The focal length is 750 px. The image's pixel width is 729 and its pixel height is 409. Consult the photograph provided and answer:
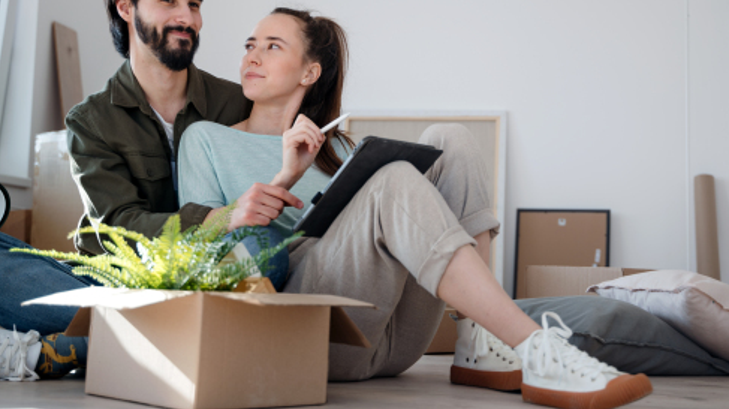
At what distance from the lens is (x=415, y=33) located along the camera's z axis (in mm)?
4848

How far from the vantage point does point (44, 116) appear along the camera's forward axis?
3.92m

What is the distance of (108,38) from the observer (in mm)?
4541

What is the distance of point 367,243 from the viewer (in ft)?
4.53

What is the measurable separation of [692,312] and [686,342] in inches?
3.9

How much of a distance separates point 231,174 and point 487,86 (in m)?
3.17

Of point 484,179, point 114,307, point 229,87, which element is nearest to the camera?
point 114,307

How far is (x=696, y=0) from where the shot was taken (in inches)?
174

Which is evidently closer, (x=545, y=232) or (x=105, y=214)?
(x=105, y=214)

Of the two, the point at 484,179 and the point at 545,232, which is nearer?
the point at 484,179

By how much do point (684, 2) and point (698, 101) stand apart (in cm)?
64

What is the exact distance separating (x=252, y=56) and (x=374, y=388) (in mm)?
1010

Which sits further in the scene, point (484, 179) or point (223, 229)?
point (484, 179)

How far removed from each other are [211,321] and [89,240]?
927 millimetres

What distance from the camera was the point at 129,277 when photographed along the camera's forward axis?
1.21 meters

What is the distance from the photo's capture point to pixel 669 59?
14.6ft

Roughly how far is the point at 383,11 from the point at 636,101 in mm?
1710

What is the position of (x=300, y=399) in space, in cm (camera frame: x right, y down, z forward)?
(-11, 32, 124)

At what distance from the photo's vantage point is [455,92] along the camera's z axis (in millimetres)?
4750

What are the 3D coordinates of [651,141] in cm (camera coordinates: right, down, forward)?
(173, -38, 442)

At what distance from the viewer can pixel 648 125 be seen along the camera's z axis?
175 inches

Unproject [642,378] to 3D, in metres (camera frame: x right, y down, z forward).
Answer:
(0.44, 0.27, 1.17)

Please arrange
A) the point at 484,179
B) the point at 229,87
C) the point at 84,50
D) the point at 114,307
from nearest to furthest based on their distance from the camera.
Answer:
the point at 114,307
the point at 484,179
the point at 229,87
the point at 84,50
